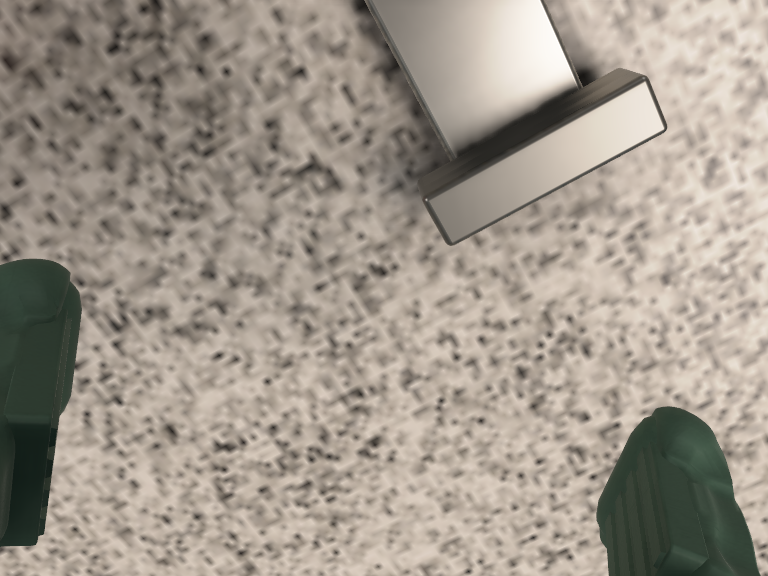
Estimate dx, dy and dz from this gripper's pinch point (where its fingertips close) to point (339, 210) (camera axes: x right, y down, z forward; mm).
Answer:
(-10, -47, 103)

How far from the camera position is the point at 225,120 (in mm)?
224

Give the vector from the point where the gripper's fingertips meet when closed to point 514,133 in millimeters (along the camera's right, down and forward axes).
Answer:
(43, -67, 75)

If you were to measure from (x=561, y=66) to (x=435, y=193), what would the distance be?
0.054 m

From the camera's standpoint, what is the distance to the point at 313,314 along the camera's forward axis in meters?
0.252

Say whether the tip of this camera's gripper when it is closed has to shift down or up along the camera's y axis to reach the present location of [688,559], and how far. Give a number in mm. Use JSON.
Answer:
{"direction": "down", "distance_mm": 17}

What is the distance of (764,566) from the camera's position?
30.6cm

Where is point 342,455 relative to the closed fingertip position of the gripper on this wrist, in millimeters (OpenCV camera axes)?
(-11, 43, 141)

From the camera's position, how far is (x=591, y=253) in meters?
0.247

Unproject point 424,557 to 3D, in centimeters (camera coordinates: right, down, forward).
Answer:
(1.7, 11.2, 29.7)

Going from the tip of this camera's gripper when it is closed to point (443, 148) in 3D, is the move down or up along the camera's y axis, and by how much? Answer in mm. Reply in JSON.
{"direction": "up", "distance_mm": 64}

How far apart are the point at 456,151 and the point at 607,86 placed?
4.7 centimetres

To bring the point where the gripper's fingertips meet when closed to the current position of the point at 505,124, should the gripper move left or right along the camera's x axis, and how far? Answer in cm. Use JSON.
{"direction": "right", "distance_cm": 4.1}

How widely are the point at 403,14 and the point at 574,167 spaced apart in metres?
0.065

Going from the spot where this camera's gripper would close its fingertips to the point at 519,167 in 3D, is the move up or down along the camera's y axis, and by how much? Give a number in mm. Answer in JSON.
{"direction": "up", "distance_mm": 55}

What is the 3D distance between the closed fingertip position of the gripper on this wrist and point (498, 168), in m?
0.094

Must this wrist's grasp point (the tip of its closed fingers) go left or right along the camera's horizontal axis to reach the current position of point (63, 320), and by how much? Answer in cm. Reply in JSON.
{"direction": "left", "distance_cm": 4.5}

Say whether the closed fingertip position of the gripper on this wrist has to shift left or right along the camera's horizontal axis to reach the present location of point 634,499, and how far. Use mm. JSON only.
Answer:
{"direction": "right", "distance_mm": 48}

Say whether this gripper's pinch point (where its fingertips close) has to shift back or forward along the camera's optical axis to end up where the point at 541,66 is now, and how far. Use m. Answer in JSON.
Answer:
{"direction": "forward", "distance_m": 0.076}

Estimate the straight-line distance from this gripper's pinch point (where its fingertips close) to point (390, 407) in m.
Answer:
0.136
